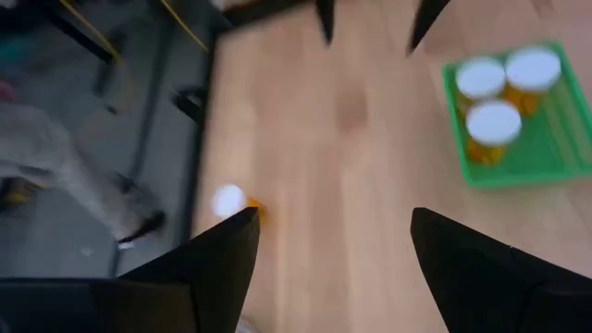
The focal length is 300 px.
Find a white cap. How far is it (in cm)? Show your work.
Position in the image: (494, 123)
Endpoints: (490, 100), (497, 146)
Apparent span = √((497 − 490)² + (146 − 100)²) = 47 px
Physical span ≈ 4.9 cm
Distance from the camera = focal length × physical span ÷ apparent span = 300 × 4.9 ÷ 47 = 31.3 cm
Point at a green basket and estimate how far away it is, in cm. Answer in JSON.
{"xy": [548, 156], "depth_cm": 32.4}
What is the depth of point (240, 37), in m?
0.631
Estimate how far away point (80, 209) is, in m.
2.050
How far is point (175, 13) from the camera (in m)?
2.621
